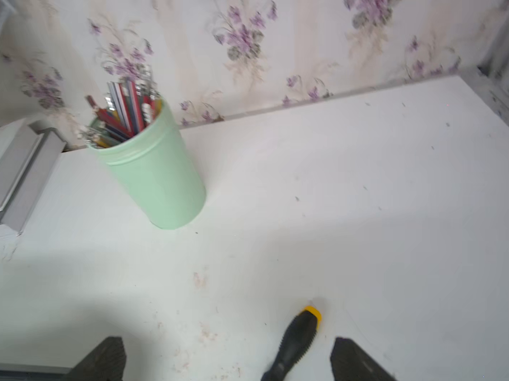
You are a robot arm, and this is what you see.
Input: From the tips of the fingers, how far forward along the approach axis is the screwdriver at (289, 353)?
Options: 9.2 cm | 1.2 cm | 4.7 cm | 2.4 cm
Output: 9.2 cm
Input: how much to move the arm left or right and up or down so it lines up with the screwdriver at (289, 353)
Options: left 6.3 cm and down 13.2 cm | left 6.3 cm and up 13.2 cm | right 6.3 cm and down 13.2 cm | right 6.3 cm and up 13.2 cm
Output: right 6.3 cm and down 13.2 cm
